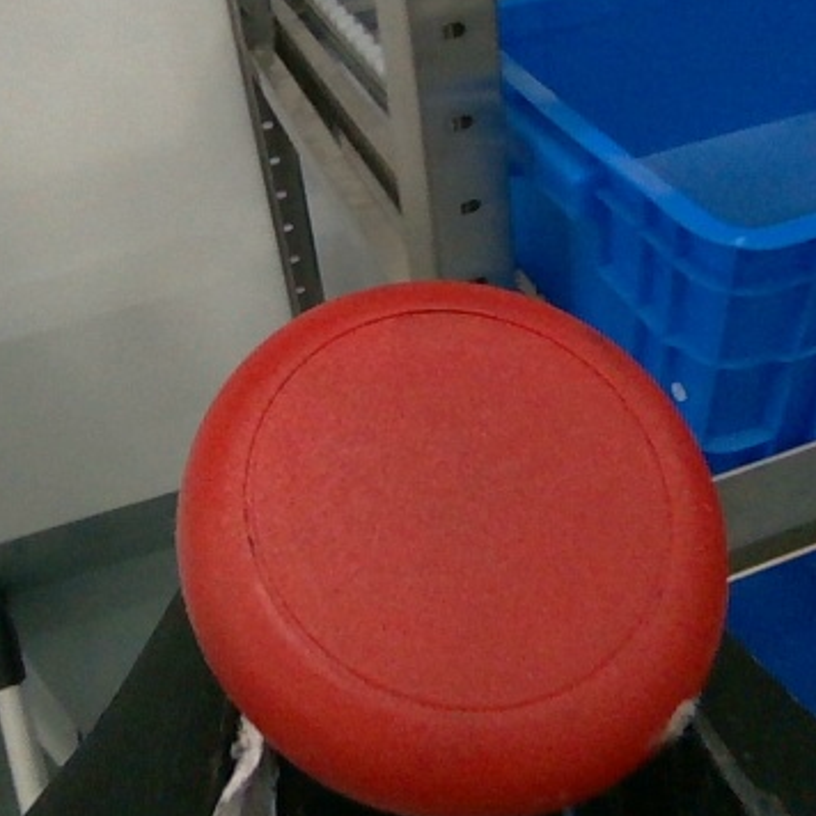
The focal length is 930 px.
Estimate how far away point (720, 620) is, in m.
0.064
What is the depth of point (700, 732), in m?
0.064
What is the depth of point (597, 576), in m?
0.061
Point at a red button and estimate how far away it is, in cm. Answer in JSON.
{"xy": [454, 551], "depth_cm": 6.2}
